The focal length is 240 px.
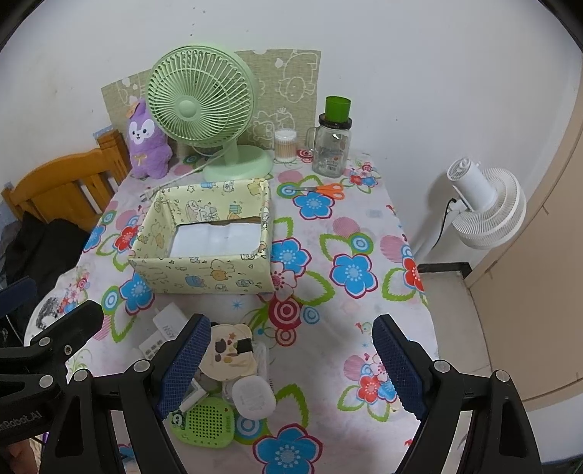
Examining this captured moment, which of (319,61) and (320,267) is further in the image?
(319,61)

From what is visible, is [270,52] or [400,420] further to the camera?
[270,52]

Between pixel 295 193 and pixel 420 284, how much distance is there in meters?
0.310

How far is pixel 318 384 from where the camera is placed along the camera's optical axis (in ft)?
0.866

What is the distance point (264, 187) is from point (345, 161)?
24.0cm

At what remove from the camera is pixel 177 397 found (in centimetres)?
6.8

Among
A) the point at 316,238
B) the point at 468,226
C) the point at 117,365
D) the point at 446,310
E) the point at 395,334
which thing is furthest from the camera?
the point at 446,310

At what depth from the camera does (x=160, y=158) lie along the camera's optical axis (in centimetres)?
52.2

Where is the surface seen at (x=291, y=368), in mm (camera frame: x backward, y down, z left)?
(-278, 173, 0)

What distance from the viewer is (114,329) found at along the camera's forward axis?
0.292 m

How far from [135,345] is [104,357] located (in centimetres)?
7.1

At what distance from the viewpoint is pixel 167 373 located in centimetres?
6.6

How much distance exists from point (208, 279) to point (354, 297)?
218mm

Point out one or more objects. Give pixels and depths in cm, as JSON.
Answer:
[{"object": "green speaker", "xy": [204, 421], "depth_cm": 21.6}, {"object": "small white case", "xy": [253, 396], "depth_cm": 21.7}]

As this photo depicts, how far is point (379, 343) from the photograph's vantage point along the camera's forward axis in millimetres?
102

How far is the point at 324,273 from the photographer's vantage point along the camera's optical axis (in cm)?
37.6

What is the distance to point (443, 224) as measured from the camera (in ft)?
2.122

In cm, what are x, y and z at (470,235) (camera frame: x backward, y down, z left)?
(-55.3, -1.5, -52.7)
